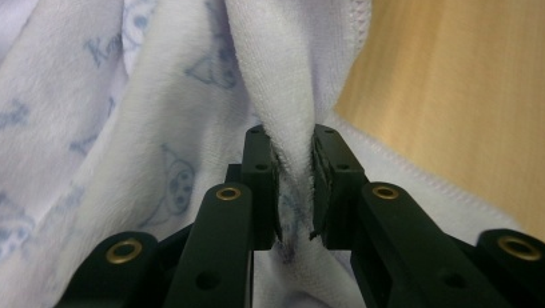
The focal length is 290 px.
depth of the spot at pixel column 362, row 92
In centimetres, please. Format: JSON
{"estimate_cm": 13.2}
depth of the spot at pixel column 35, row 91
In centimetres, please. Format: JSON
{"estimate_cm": 10.6}
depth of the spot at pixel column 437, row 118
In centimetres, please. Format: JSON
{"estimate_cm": 12.9}
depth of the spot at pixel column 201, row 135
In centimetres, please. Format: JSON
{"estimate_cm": 10.8}
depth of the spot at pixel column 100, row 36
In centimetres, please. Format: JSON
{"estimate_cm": 12.2}
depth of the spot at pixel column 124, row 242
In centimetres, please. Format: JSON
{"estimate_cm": 6.0}
